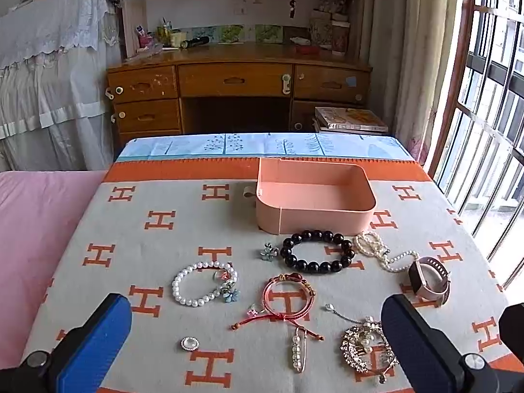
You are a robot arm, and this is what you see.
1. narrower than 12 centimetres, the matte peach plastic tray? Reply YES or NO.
NO
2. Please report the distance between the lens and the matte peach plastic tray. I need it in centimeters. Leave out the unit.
49.4
